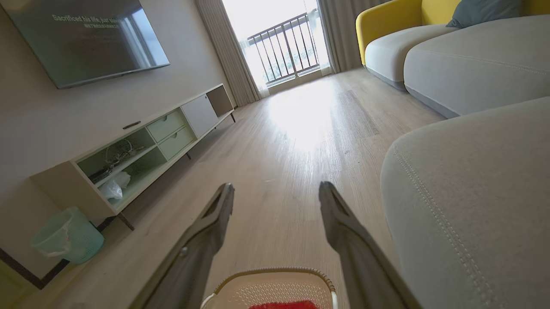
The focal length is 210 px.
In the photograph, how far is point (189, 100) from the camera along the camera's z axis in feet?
5.90

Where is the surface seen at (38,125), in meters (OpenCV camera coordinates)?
(-1.283, -0.158, 1.100)

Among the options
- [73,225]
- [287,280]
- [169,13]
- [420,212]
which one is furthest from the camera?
[169,13]

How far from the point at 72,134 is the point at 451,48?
2.04 metres

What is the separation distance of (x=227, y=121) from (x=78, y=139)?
1.69 meters

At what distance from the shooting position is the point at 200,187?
1368mm

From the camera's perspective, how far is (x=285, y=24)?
124.71 inches

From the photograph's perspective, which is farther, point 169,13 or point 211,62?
point 211,62

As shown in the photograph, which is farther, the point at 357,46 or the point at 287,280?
the point at 357,46

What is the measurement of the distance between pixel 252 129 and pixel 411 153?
178.3 centimetres

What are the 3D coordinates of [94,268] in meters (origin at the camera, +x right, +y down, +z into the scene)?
(-0.880, 0.557, 1.008)

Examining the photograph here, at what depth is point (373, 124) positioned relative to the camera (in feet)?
4.14

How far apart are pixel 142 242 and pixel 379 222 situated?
1085mm

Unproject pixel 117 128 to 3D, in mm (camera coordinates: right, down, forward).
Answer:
(-1128, -187, 1518)

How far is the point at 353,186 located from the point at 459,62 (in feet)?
2.06

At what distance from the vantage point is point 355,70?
9.179 feet

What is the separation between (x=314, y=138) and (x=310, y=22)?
2.52 metres

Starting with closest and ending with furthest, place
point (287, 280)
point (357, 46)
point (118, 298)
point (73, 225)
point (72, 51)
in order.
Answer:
1. point (287, 280)
2. point (118, 298)
3. point (73, 225)
4. point (72, 51)
5. point (357, 46)

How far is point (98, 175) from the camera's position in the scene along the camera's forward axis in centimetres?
115.6

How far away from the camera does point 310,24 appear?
3.12 metres

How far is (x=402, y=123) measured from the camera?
1150mm

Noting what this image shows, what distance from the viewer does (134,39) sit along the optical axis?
5.773 feet
